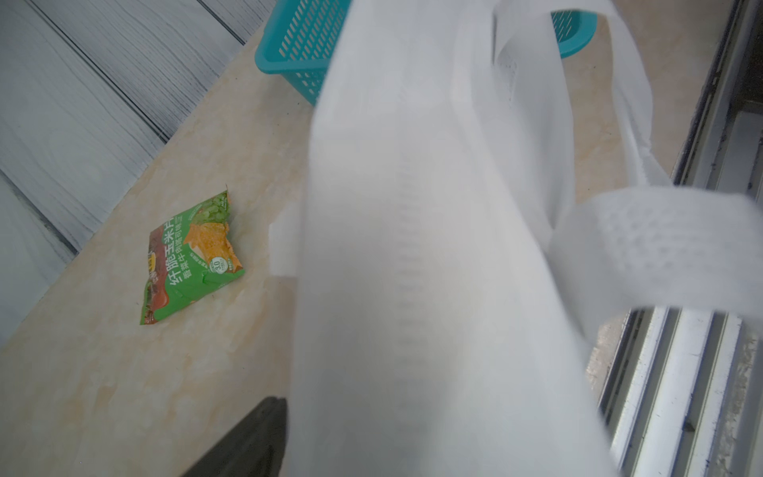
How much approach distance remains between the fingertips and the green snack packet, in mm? Roughly 215 mm
